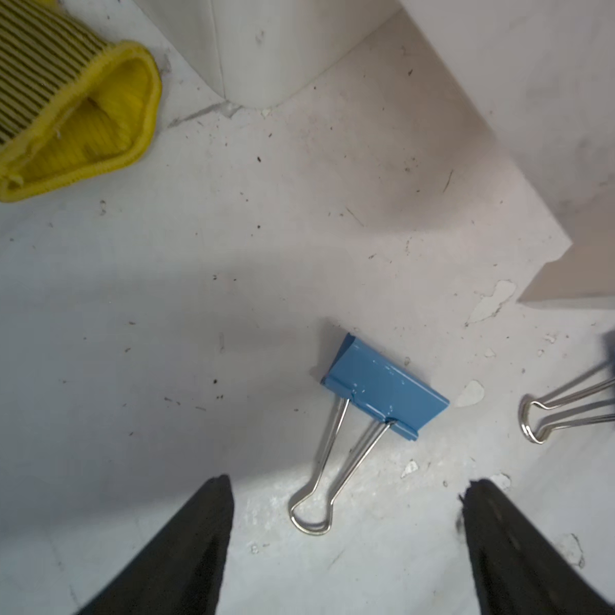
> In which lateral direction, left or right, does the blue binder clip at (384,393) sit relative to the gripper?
right
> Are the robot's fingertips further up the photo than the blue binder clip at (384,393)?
no
